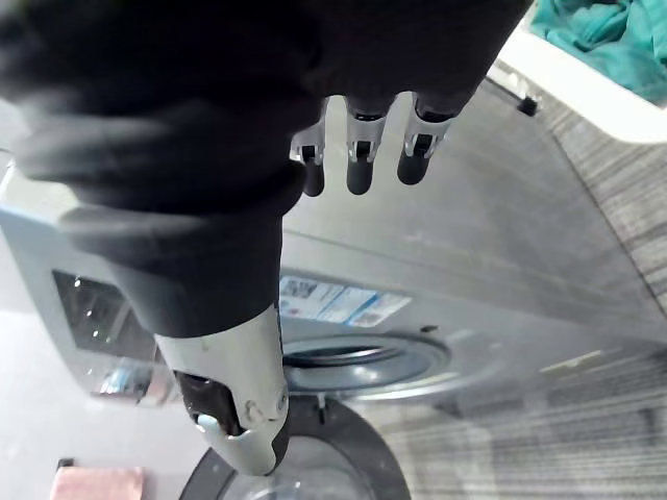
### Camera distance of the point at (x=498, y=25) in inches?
2.2 inches

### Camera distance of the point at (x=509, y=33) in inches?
2.5 inches

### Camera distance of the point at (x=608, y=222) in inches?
22.1 inches

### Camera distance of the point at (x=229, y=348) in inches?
2.8 inches

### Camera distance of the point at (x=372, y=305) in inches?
10.9 inches

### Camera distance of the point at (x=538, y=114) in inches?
28.4 inches

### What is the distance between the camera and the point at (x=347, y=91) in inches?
2.5 inches

